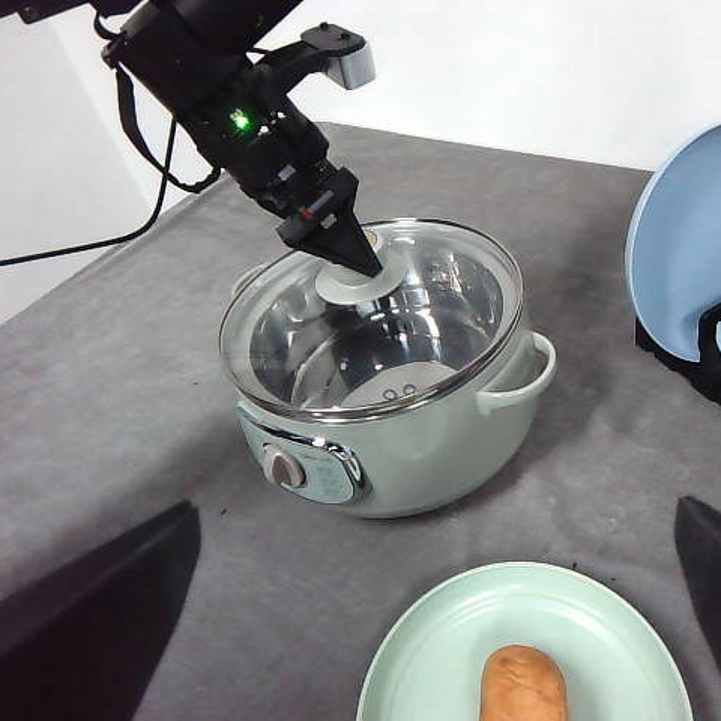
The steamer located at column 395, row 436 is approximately 0.228 m in width.
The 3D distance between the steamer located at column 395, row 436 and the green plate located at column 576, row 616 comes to 0.172 m.
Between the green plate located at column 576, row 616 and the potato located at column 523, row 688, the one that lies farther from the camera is the green plate.
